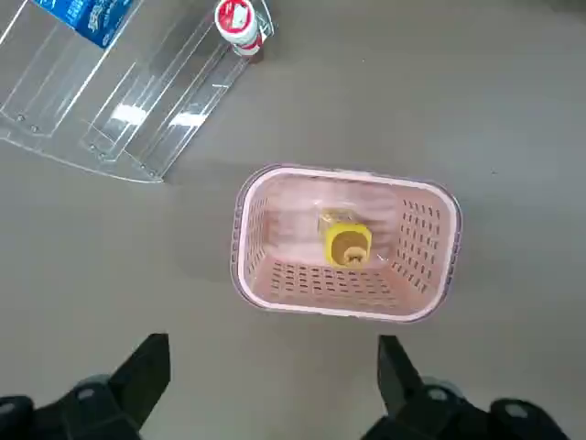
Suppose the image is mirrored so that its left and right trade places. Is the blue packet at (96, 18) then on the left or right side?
Right
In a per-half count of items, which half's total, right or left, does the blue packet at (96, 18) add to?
Left
